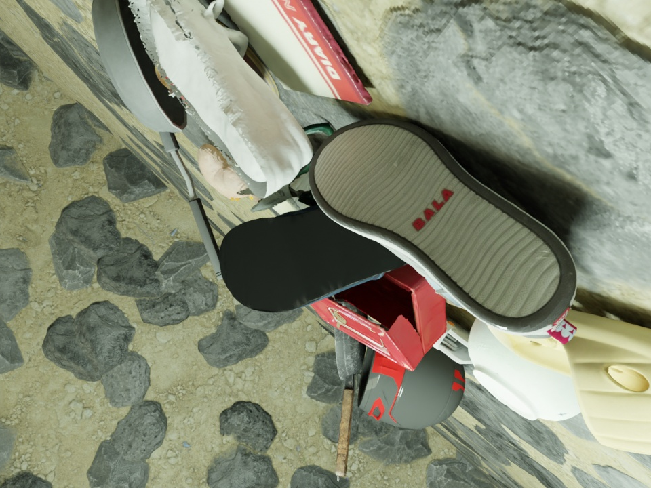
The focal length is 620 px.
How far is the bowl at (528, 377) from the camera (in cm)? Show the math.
Edges: (467, 346), (578, 414)
Actual span parallel to the image plane ≈ 14.4 cm
Apparent span = √((578 − 467)² + (414 − 346)²) = 130 px
Depth = focal length × actual span ÷ apparent span = 620 × 14.4 ÷ 130 = 68.7 cm
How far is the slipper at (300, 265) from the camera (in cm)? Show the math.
Edges: (232, 295), (382, 245)
Actual span parallel to the image plane ≈ 17.4 cm
Apparent span = √((382 − 232)² + (295 − 245)²) = 158 px
Depth = focal length × actual span ÷ apparent span = 620 × 17.4 ÷ 158 = 68.3 cm
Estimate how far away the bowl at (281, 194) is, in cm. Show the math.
Edges: (251, 210), (312, 200)
Actual span parallel to the image plane ≈ 8.0 cm
Apparent span = √((312 − 251)² + (210 − 200)²) = 62 px
Depth = focal length × actual span ÷ apparent span = 620 × 8.0 ÷ 62 = 80.0 cm
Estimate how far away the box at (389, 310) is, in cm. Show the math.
Edges: (324, 298), (412, 370)
Actual span parallel to the image plane ≈ 13.6 cm
Apparent span = √((412 − 324)² + (370 − 298)²) = 114 px
Depth = focal length × actual span ÷ apparent span = 620 × 13.6 ÷ 114 = 74.0 cm
